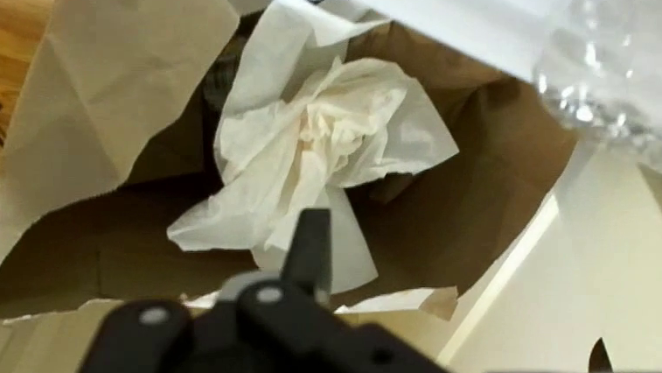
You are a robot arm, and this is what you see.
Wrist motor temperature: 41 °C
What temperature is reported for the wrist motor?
41 °C
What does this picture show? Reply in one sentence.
A dark robotic gripper is held over an open brown paper bag with a crumpled piece of whitish paper inside, and something clear and shiny sits at the upper right.
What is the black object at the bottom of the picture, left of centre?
Part of the gripper
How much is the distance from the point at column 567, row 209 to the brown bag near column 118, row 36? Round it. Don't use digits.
thirty-six centimetres
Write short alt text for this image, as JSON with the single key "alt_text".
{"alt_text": "View from above of a black gripper over an open brown paper bag holding crumpled pale paper"}
